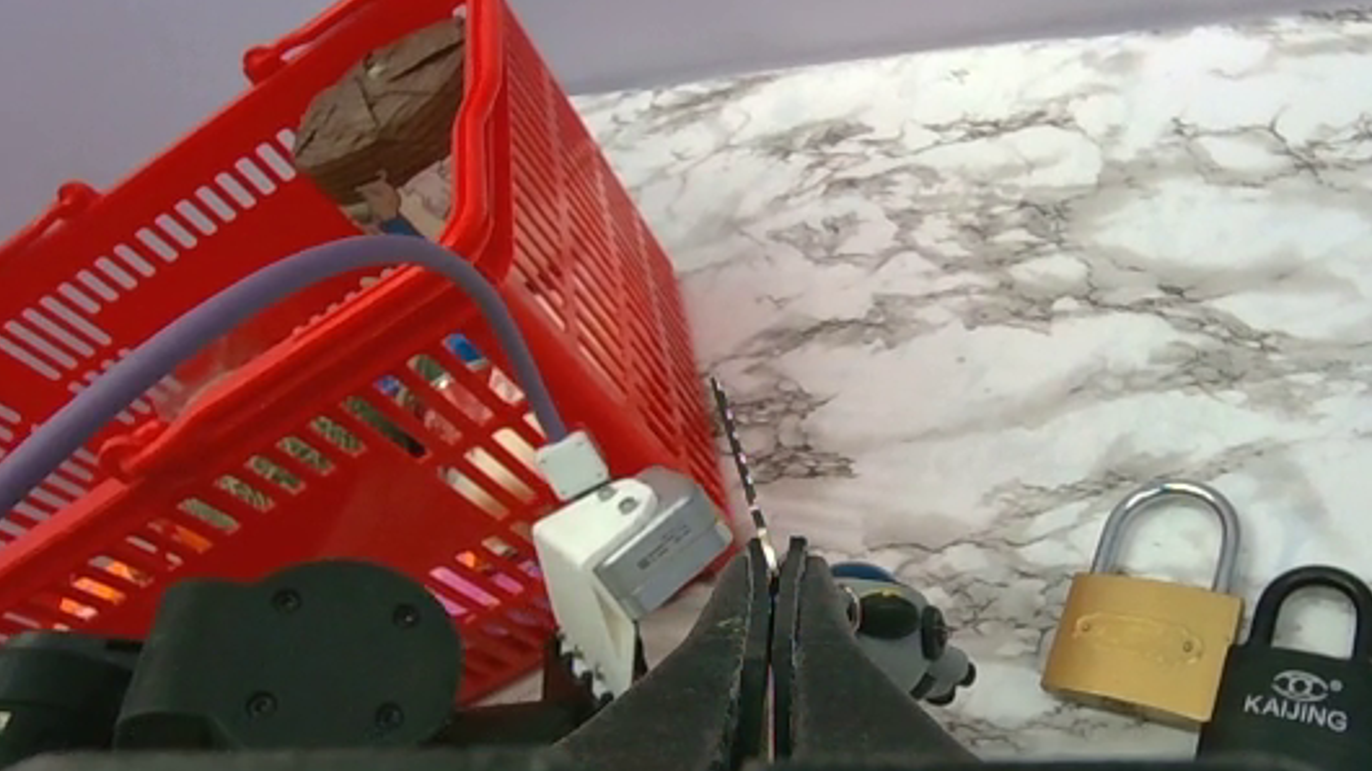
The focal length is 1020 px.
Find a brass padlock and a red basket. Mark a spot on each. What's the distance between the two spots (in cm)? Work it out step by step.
Brass padlock: pixel (1142, 642), depth ≈ 38.4 cm
Red basket: pixel (296, 461), depth ≈ 38.0 cm
Difference across the image ≈ 32.7 cm
Depth difference = 38.4 - 38.0 = 0.4 cm
Total distance = sqrt(difference across the image^2 + depth difference^2) = sqrt(32.7^2 + 0.4^2) = 32.7 cm
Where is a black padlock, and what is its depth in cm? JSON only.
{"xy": [1287, 702], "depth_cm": 33.9}
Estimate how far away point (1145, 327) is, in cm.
48.7
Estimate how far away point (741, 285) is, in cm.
65.0
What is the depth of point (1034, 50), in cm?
65.0
